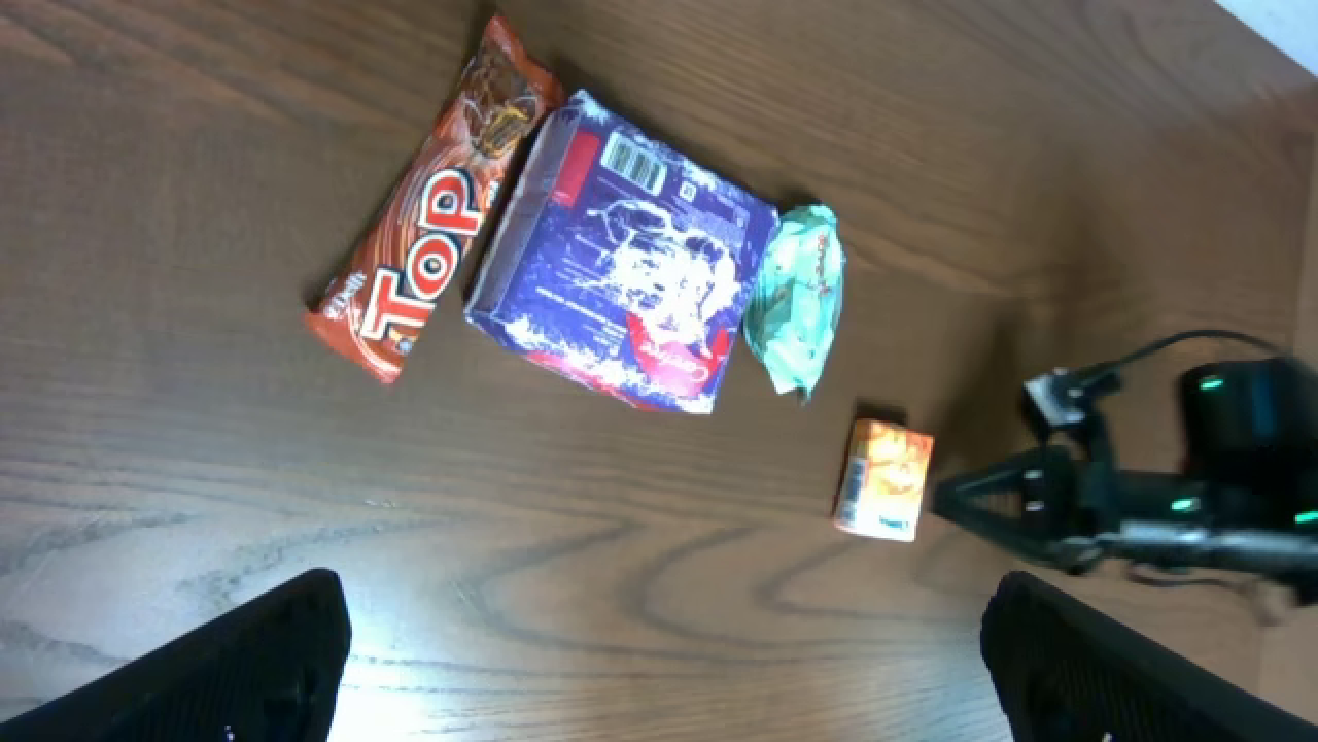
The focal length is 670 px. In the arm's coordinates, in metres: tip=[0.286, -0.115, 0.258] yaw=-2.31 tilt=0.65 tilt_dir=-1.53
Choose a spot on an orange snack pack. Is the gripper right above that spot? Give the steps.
Orange snack pack: pixel (367, 318)
Going straight down, the gripper lands at: (404, 430)
Error right in the image ≈ -0.019 m
Error up in the image ≈ 0.055 m
Image right, in the arm's axes = (cos(yaw), sin(yaw)) = (cos(-2.31), sin(-2.31)) = (-0.674, -0.739)
Image up, in the arm's axes = (-sin(yaw), cos(yaw)) = (0.739, -0.674)
Move = error right × image right + error up × image up = -0.019 × (-0.674, -0.739) + 0.055 × (0.739, -0.674) = (0.053, -0.023) m
New position = tip + move = (0.286, -0.115) + (0.053, -0.023) = (0.339, -0.138) m
Distance to move = √(0.053² + (-0.023)²) = 0.058 m
Lined up (within 0.02 m)? 0.058 ≥ 0.02, so no
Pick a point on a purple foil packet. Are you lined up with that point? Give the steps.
Purple foil packet: pixel (620, 268)
Going straight down, the gripper lands at: (404, 430)
Error right in the image ≈ 0.089 m
Error up in the image ≈ 0.079 m
Image right, in the arm's axes = (cos(yaw), sin(yaw)) = (cos(-2.31), sin(-2.31)) = (-0.674, -0.739)
Image up, in the arm's axes = (-sin(yaw), cos(yaw)) = (0.739, -0.674)
Move = error right × image right + error up × image up = 0.089 × (-0.674, -0.739) + 0.079 × (0.739, -0.674) = (-0.002, -0.119) m
New position = tip + move = (0.286, -0.115) + (-0.002, -0.119) = (0.284, -0.234) m
Distance to move = √((-0.002)² + (-0.119)²) = 0.119 m
Lined up (within 0.02 m)? 0.119 ≥ 0.02, so no
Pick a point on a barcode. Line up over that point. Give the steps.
Barcode: pixel (629, 161)
Going straight down, the gripper lands at: (404, 430)
Error right in the image ≈ 0.092 m
Error up in the image ≈ 0.131 m
Image right, in the arm's axes = (cos(yaw), sin(yaw)) = (cos(-2.31), sin(-2.31)) = (-0.674, -0.739)
Image up, in the arm's axes = (-sin(yaw), cos(yaw)) = (0.739, -0.674)
Move = error right × image right + error up × image up = 0.092 × (-0.674, -0.739) + 0.131 × (0.739, -0.674) = (0.035, -0.156) m
New position = tip + move = (0.286, -0.115) + (0.035, -0.156) = (0.321, -0.271) m
Distance to move = √(0.035² + (-0.156)²) = 0.160 m
Lined up already (within 0.02 m)? 0.160 ≥ 0.02, so no
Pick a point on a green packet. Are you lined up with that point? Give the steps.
Green packet: pixel (793, 310)
Going straight down, the gripper lands at: (404, 430)
Error right in the image ≈ 0.200 m
Error up in the image ≈ 0.066 m
Image right, in the arm's axes = (cos(yaw), sin(yaw)) = (cos(-2.31), sin(-2.31)) = (-0.674, -0.739)
Image up, in the arm's axes = (-sin(yaw), cos(yaw)) = (0.739, -0.674)
Move = error right × image right + error up × image up = 0.200 × (-0.674, -0.739) + 0.066 × (0.739, -0.674) = (-0.086, -0.192) m
New position = tip + move = (0.286, -0.115) + (-0.086, -0.192) = (0.200, -0.307) m
Distance to move = √((-0.086)² + (-0.192)²) = 0.210 m
Lined up (within 0.02 m)? 0.210 ≥ 0.02, so no
